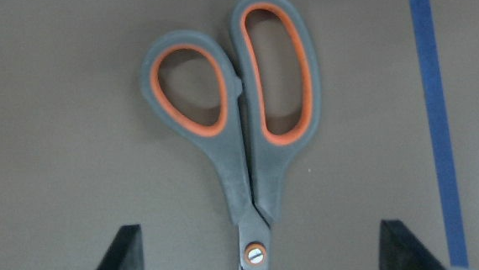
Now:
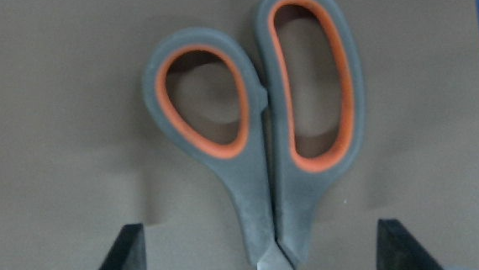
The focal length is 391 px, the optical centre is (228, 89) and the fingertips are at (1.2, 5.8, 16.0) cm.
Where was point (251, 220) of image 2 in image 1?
[232, 187]
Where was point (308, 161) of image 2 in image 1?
[277, 137]
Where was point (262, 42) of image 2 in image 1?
[236, 40]
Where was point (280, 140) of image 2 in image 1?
[253, 120]
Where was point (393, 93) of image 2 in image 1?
[344, 80]
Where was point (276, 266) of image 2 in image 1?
[254, 224]
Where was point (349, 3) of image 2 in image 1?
[305, 7]
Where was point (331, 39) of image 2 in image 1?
[292, 37]
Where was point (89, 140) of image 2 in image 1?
[94, 127]
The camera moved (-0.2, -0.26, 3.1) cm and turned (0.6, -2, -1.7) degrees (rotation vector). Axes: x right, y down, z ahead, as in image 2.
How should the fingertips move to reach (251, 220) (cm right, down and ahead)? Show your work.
Same point in image 1: (232, 187)
Lens distortion: small
With the camera's turn undone = (232, 187) rotated by (-0.6, 2, 1.7) degrees = (243, 192)
Shift in y = 192 − 220 = -28 px
Pixels from centre = 192 − 89 = 103 px
Depth = (focal length × move down − pixels from centre × move ahead) / shift = (391 × (-0.26) − 103 × 3.1) / (-28) = (-101.66 − 319.3) / (-28) = -420.96 / (-28) = 15.0 cm
Right of the camera = (x − centre x) × depth / focal length = (251 − 228) × 15.0 / 391 = 0.9 cm
Down from the camera = (y − centre y) × depth / focal length = (220 − 89) × 15.0 / 391 = 5.0 cm
Offset = (right, down, depth) − fingertips = (0.9, 5.0, 15.0) − (1.2, 5.8, 16.0) = (-0.3, -0.8, -1.0) cm
Between the fingers? yes
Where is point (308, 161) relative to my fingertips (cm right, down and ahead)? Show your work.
Same point in image 1: (277, 137)
Lens distortion: small
With the camera's turn undone = (277, 137) rotated by (-0.6, 2, 1.7) degrees = (289, 143)
Shift in x = 289 − 308 = -19 px
Pixels from centre = 289 − 228 = 61 px
Depth = (focal length × move right − pixels from centre × move ahead) / shift = (391 × (-0.2) − 61 × 3.1) / (-19) = (-78.2 − 189.1) / (-19) = -267.3 / (-19) = 14.1 cm
Right of the camera = (x − centre x) × depth / focal length = (308 − 228) × 14.1 / 391 = 2.9 cm
Down from the camera = (y − centre y) × depth / focal length = (161 − 89) × 14.1 / 391 = 2.6 cm
Offset = (right, down, depth) − fingertips = (2.9, 2.6, 14.1) − (1.2, 5.8, 16.0) = (1.7, -3.2, -1.9) cm
Between the fingers? no
